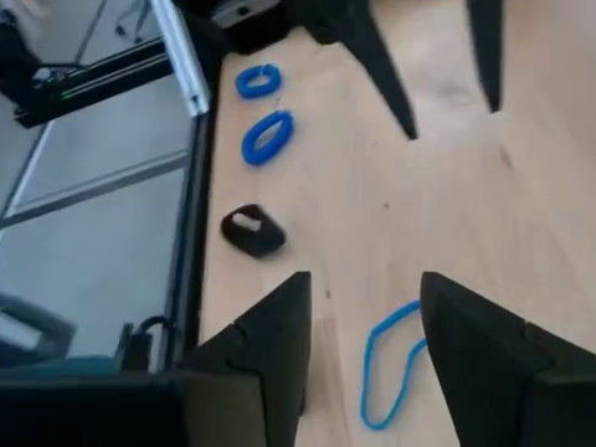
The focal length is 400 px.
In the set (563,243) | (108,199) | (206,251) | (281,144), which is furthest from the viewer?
(108,199)

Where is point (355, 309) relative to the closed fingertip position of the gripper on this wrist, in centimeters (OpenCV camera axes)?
(1.5, 3.5, 13.7)

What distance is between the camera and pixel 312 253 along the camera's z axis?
281mm

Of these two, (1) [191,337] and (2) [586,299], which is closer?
(2) [586,299]

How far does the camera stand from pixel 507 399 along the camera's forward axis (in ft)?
0.21

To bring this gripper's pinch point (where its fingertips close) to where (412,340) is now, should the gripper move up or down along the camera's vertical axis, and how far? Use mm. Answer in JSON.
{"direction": "down", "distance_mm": 48}

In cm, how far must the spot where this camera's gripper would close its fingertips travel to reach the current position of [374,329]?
13.3

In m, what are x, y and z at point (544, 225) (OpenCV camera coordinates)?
(0.148, 0.001, 0.229)

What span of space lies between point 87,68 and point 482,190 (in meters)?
0.53

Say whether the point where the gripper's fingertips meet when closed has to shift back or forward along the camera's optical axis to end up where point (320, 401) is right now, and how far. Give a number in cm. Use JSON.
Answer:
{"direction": "forward", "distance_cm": 11.5}

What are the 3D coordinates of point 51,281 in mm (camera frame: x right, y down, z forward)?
(-921, 217, 1595)

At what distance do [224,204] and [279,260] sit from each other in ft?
0.28

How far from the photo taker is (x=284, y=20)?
0.46m

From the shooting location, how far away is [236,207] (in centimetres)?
33.6

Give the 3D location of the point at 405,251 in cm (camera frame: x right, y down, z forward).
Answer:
(6.9, 1.8, 25.5)

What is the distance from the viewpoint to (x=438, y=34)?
1.211 ft

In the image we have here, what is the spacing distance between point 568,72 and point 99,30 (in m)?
3.48

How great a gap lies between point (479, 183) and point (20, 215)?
7.205 feet

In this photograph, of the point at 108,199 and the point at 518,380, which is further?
the point at 108,199

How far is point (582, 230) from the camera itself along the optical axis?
219 mm

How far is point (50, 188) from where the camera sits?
6.623ft

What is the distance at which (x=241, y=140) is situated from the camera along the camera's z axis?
387 millimetres

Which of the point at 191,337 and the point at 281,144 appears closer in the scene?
the point at 191,337

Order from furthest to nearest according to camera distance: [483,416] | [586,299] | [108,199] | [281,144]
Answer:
[108,199] → [281,144] → [586,299] → [483,416]

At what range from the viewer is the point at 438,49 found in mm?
356

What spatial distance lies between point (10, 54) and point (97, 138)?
5.878ft

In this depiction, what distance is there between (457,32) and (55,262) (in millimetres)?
1719
